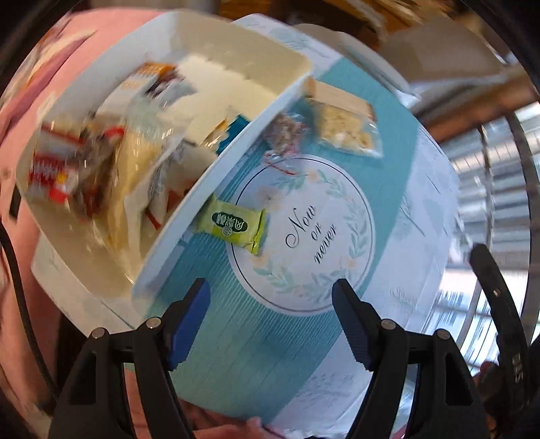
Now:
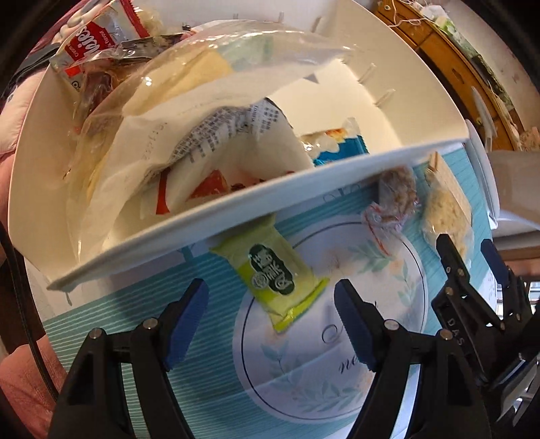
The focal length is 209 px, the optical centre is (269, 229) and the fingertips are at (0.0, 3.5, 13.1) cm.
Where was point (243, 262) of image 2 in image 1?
[212, 227]
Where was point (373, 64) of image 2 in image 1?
[228, 52]
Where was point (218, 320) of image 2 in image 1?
[221, 269]
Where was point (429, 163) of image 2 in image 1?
[306, 94]
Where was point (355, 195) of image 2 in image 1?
[257, 151]
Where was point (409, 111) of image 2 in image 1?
[268, 72]
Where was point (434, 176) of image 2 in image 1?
[315, 100]
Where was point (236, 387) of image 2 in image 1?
[258, 306]
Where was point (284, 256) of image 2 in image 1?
[231, 211]
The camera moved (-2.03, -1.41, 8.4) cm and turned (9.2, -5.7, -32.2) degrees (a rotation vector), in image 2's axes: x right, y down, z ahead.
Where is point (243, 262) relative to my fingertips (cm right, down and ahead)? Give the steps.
Match in image 1: (212, 227)
Lens distortion: too large to triangulate
Depth by eye ≈ 12.9 cm
Right of the camera = (x − centre x) × depth / focal length = (243 − 269) × 12.9 / 209 = -1.6 cm
Down from the camera = (y − centre y) × depth / focal length = (262 − 229) × 12.9 / 209 = 2.0 cm
From the fingertips = (right, down, depth) − fingertips = (-1.6, 2.0, 12.9) − (0.0, 3.5, 13.1) = (-1.6, -1.5, -0.2) cm
Between the fingers? maybe
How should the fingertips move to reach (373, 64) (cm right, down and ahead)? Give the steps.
Match in image 1: (228, 52)
Lens distortion: large, but it has little effect on this depth
With the camera's turn undone = (228, 52) rotated by (-9.2, 5.7, 32.2) degrees = (333, 111)
Disparity in y = 111 − 64 = 47 px
Pixels from centre = 111 − 229 = -118 px
Depth = (focal length × move down − pixels from centre × move ahead) / disparity = (209 × (-1.41) − (-118) × 8.4) / 47 = (-294.69 − (-991.2)) / 47 = 696.51 / 47 = 14.8 cm
Right of the camera ≈ 11.1 cm
Down from the camera ≈ -17.5 cm
From the fingertips = (right, down, depth) − fingertips = (11.1, -17.5, 14.8) − (0.0, 3.5, 13.1) = (11.1, -21.0, 1.7) cm
Between the fingers? no
